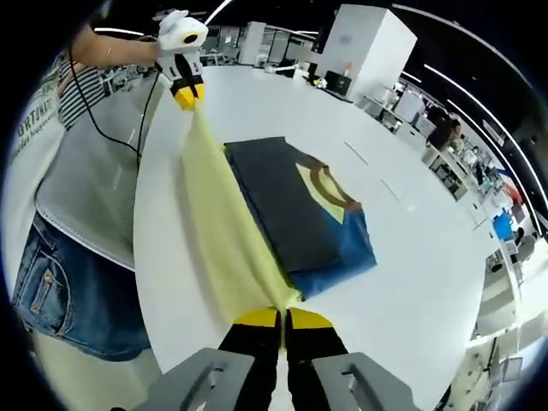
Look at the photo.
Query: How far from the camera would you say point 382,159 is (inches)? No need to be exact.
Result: 21 inches
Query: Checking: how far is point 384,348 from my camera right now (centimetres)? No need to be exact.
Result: 19 centimetres
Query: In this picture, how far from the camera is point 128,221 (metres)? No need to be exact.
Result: 0.21 metres
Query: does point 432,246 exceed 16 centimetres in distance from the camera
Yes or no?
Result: yes
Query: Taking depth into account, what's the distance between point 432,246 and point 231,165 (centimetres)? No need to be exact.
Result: 51 centimetres
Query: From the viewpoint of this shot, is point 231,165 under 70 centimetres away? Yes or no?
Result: yes
